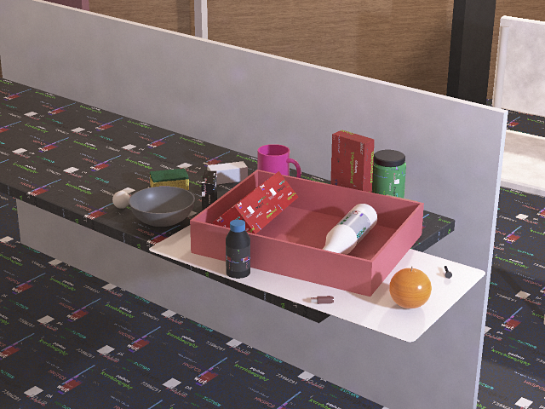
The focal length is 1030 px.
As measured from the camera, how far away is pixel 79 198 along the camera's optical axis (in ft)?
7.833

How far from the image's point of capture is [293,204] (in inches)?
91.97

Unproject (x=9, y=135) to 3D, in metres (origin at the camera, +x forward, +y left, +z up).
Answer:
(2.747, 0.702, 0.183)

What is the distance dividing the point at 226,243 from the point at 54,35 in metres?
1.488

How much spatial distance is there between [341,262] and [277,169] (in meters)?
0.471

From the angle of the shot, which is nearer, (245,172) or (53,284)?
(245,172)

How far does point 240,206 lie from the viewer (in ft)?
6.935

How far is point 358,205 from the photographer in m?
2.209

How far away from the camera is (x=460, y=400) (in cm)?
268.2

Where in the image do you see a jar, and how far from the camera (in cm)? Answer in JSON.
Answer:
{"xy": [389, 173], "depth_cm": 227.2}

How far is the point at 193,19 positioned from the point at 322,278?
9.688ft

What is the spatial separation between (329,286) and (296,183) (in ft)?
1.207

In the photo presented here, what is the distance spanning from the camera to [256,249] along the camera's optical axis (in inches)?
81.07

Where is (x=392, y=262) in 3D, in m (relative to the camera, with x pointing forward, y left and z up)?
(2.070, -0.242, -0.116)

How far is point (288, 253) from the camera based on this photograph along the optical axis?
79.85 inches

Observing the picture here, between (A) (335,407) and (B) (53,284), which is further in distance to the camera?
(B) (53,284)

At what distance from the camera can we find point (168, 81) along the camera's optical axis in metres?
2.982

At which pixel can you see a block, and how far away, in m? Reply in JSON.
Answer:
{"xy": [229, 172], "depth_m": 2.458}

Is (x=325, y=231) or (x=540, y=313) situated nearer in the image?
(x=325, y=231)
